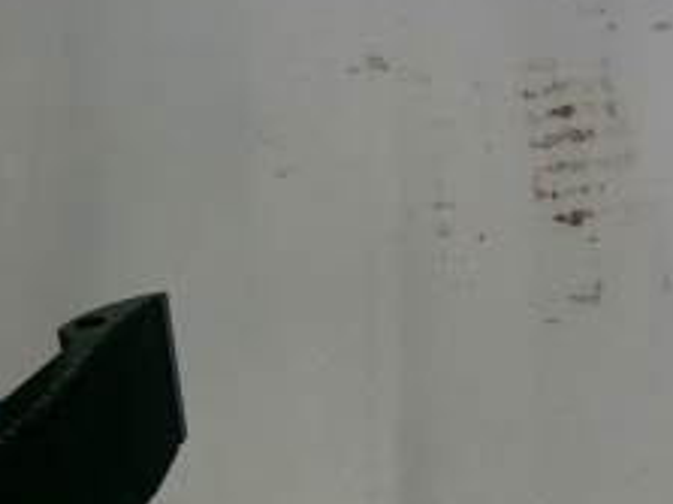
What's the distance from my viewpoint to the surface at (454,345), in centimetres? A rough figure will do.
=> roughly 26 centimetres
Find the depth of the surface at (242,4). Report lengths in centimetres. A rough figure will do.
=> roughly 28 centimetres
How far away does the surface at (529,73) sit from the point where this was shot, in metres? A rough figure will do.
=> roughly 0.27 metres
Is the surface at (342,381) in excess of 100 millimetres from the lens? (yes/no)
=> yes
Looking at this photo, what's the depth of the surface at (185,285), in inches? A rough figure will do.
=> roughly 10 inches
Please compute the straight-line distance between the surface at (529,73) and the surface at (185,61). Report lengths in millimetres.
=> roughly 142 millimetres
